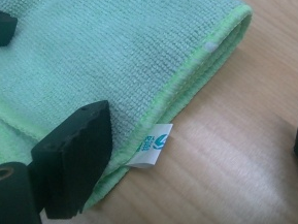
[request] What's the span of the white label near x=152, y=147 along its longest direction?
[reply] 1 inch
